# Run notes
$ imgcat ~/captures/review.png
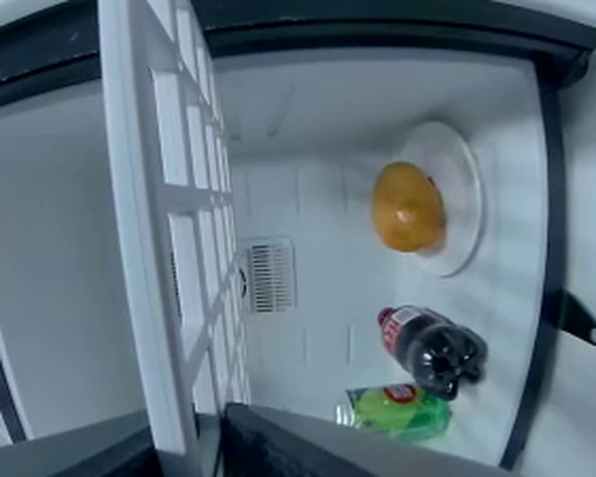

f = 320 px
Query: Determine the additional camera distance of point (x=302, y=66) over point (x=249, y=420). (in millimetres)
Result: around 91 mm
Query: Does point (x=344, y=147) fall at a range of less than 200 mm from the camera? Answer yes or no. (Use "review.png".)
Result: no
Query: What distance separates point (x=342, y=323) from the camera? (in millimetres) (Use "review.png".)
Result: around 423 mm
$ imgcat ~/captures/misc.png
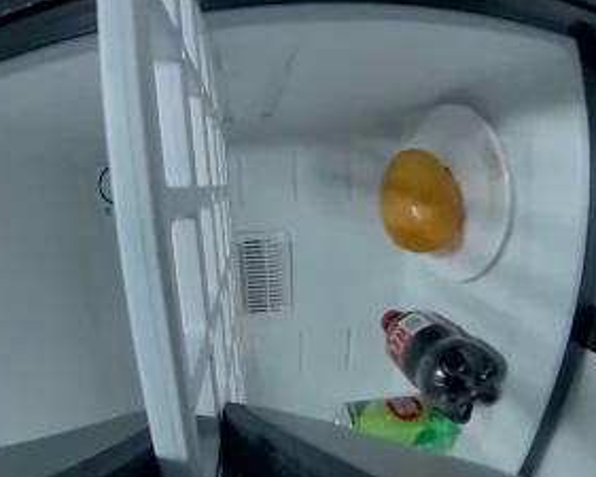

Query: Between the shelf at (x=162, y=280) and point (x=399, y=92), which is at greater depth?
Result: point (x=399, y=92)
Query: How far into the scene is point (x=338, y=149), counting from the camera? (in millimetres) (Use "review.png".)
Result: around 394 mm
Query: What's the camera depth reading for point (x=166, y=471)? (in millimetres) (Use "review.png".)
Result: around 65 mm
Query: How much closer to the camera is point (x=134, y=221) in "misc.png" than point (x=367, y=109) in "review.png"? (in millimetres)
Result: 215 mm
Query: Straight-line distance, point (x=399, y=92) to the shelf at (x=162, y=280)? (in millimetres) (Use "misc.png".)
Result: around 243 mm
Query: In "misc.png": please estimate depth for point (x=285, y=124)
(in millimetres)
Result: around 302 mm
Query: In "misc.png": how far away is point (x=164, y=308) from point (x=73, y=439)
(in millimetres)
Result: around 47 mm
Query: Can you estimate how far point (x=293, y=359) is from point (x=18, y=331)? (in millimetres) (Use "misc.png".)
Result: around 306 mm
